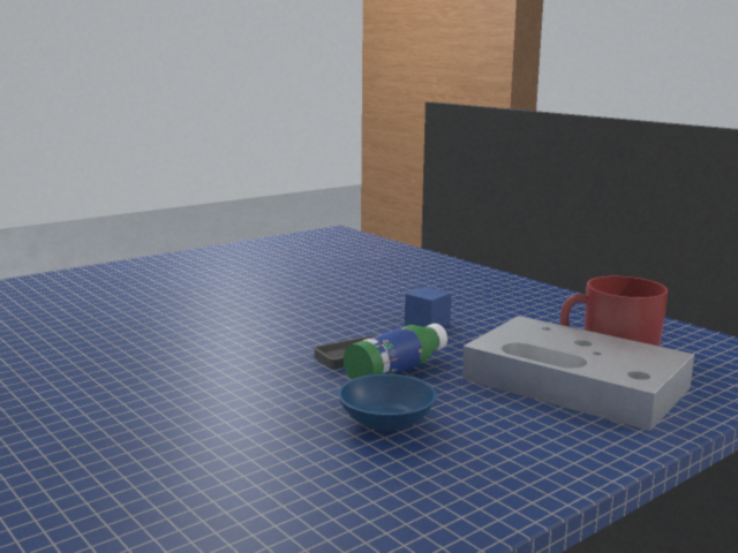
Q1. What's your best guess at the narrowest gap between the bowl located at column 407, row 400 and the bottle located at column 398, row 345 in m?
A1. 0.024 m

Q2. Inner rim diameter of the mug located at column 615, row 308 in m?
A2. 0.084 m

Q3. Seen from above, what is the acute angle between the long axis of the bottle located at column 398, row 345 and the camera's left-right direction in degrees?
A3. 45 deg

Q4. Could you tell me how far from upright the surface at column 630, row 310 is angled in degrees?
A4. 1 deg

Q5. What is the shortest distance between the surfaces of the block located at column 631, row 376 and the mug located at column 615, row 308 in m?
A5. 0.005 m

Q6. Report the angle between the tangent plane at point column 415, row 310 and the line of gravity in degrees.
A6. 0 deg

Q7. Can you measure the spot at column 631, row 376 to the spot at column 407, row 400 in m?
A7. 0.223 m

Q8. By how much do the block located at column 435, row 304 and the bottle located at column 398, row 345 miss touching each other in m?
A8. 0.068 m

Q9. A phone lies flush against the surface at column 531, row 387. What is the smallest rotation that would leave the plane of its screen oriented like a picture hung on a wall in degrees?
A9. 0 deg

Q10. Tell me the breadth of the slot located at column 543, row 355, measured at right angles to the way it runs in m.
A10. 0.041 m

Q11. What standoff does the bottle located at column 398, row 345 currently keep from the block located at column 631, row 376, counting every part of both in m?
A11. 0.043 m

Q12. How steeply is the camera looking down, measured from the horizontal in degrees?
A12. 16 deg

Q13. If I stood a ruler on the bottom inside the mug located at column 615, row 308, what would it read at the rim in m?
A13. 0.077 m

